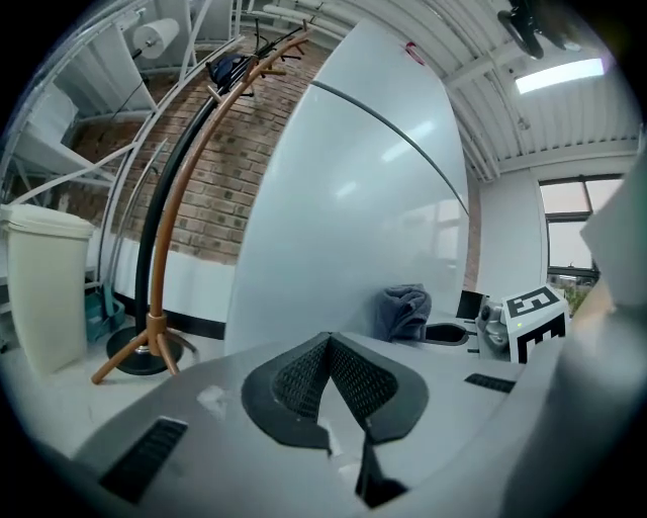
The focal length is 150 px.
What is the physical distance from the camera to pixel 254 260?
0.414 ft

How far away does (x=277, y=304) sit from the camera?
137 millimetres

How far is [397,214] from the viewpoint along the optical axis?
198mm

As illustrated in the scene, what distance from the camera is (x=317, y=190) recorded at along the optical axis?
149 millimetres

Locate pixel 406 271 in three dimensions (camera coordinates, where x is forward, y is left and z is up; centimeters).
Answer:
(21.4, -12.0, -1.9)

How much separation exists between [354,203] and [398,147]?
0.143m

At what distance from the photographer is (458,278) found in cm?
32.6

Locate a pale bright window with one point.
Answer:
[566,233]

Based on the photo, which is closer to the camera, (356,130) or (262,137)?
(356,130)

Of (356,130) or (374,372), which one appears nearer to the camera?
(374,372)

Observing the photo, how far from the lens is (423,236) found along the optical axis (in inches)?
8.97

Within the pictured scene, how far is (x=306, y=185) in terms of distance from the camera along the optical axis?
144 mm

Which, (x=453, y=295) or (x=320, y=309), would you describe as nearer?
(x=320, y=309)

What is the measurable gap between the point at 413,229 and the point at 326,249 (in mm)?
152

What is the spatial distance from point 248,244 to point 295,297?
67mm

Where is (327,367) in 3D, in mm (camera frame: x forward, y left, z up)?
(95, 0, -77)

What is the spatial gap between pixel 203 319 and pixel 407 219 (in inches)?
32.81

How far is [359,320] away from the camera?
0.593 feet
